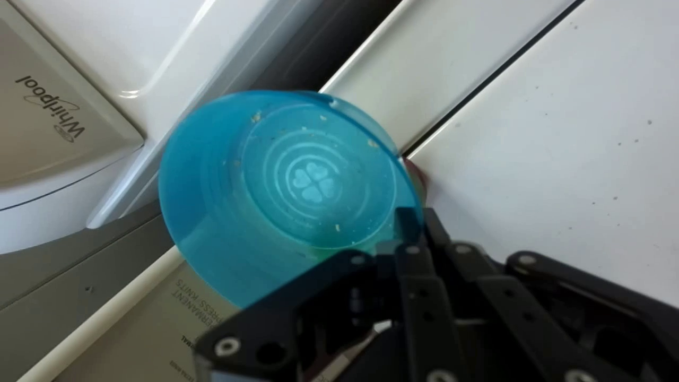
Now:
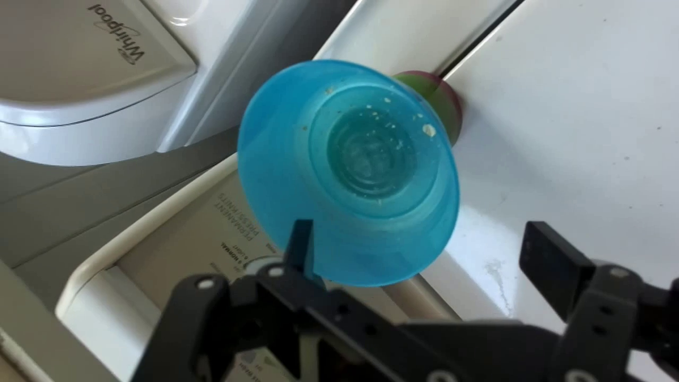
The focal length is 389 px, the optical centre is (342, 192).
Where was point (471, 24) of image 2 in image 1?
[432, 110]
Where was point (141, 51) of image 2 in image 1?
[80, 126]
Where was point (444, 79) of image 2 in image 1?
[409, 158]
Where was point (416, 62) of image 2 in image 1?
hidden
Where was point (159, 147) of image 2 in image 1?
[90, 223]
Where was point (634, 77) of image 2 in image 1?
[573, 161]
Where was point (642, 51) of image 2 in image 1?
[578, 140]
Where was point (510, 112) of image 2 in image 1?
[470, 189]
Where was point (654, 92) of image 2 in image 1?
[590, 173]
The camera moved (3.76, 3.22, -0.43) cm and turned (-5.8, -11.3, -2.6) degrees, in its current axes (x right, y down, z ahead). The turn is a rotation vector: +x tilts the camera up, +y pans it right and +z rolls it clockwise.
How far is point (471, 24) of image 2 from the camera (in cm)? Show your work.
In image 1: (432, 110)
Lens distortion: small
Without the rotation = (432, 110) rotated by (5.8, 11.3, 2.6) degrees = (527, 67)
Shift in x = 527 - 471 = 56 px
Pixels from centre = 527 - 342 = 185 px
Depth = (focal length * move right - pixels from centre * move ahead) / shift = (389 * 3.76 - 185 * (-0.43)) / 56 = (1462.64 - (-79.55)) / 56 = 1542.19 / 56 = 27.5 cm
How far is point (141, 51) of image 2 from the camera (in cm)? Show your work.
In image 1: (80, 126)
Lens distortion: small
Without the rotation = (80, 126) rotated by (5.8, 11.3, 2.6) degrees = (179, 84)
Shift in x = 179 - 141 = 38 px
Pixels from centre = 179 - 342 = -163 px
Depth = (focal length * move right - pixels from centre * move ahead) / shift = (389 * 3.76 - (-163) * (-0.43)) / 38 = (1462.64 - 70.09) / 38 = 1392.55 / 38 = 36.6 cm
